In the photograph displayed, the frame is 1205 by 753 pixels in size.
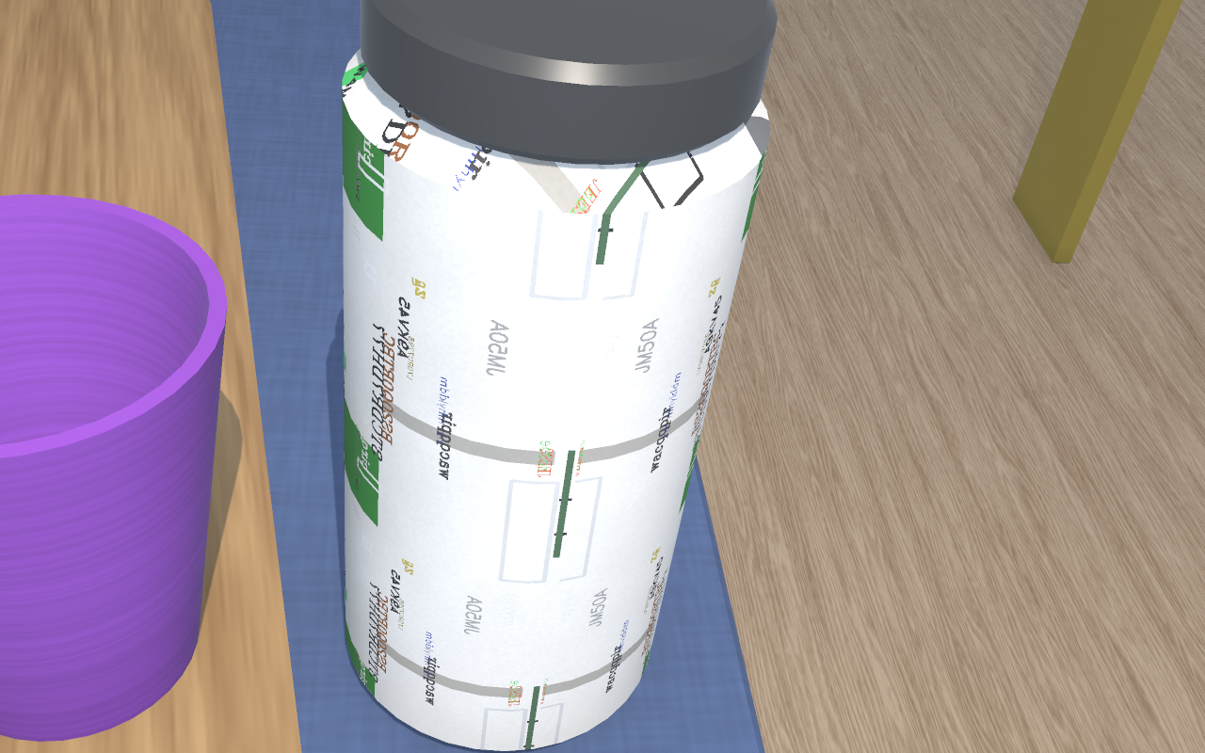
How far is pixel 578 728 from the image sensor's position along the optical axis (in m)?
0.260

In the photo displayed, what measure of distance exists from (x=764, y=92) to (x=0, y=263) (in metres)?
2.317

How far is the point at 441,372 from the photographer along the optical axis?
199mm

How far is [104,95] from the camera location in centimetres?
44.1

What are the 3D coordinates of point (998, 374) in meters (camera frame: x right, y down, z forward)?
(0.572, -0.003, 1.872)

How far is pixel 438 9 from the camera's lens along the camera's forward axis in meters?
0.174

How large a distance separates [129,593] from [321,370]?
12.4cm

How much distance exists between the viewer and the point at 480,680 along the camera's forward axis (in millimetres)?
243

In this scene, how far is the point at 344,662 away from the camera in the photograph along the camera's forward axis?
10.87 inches

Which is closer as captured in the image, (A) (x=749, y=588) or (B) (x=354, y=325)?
(B) (x=354, y=325)

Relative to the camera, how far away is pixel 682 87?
0.172 meters

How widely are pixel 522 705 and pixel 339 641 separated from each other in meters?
0.053

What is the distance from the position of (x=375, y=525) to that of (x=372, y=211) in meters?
0.066

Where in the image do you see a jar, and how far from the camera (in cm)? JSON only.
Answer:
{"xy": [533, 339], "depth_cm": 19.1}

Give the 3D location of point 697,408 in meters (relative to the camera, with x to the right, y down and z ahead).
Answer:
(0.016, 0.006, 0.222)

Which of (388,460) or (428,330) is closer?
(428,330)

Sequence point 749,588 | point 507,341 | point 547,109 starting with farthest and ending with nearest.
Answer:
point 749,588 > point 507,341 > point 547,109

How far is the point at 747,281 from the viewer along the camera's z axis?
77.66 inches
